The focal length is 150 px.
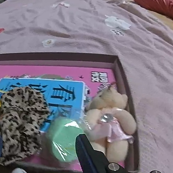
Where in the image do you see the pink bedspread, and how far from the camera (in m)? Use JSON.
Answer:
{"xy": [166, 81], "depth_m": 0.296}

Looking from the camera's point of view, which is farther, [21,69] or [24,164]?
[21,69]

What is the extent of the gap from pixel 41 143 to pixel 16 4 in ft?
2.677

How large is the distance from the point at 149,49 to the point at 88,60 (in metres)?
0.194

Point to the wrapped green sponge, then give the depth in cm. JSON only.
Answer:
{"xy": [63, 138], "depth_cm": 14.5}

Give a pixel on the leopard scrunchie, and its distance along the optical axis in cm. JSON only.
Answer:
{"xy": [21, 123], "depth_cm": 14.0}

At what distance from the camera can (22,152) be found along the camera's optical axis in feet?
0.426

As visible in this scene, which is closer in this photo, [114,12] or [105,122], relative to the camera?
[105,122]

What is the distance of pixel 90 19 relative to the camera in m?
0.514

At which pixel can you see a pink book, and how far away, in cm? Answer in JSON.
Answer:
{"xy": [60, 73], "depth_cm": 29.7}

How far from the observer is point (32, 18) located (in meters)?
0.514

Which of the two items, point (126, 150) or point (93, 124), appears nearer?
point (126, 150)

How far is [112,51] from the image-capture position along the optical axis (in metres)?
0.355

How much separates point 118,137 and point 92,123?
35mm

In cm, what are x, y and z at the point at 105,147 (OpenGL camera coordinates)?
(2.4, -6.5, -15.9)

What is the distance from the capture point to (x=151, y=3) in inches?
31.54

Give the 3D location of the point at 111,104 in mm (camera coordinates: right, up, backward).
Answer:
(33, -23, -196)

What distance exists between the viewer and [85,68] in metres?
0.314

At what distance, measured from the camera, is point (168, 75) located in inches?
12.24

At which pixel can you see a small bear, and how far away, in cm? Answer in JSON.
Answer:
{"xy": [110, 123], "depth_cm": 17.3}

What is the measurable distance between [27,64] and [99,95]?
0.188 metres

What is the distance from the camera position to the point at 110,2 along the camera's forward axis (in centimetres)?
77.2
